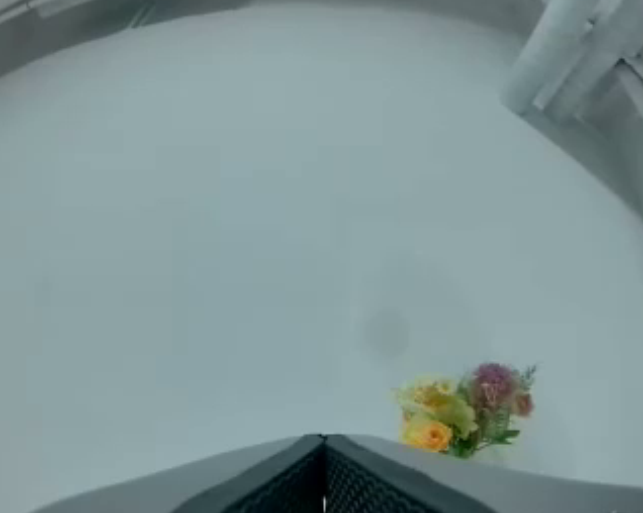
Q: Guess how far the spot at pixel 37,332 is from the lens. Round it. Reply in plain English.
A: About 25 in.
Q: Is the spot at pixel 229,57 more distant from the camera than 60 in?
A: no
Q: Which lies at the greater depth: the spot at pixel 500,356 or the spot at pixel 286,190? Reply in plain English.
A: It would be the spot at pixel 286,190.
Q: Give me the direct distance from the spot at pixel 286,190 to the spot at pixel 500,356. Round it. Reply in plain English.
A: About 27 in apart.
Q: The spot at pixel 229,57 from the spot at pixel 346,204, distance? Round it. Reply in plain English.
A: 31 in
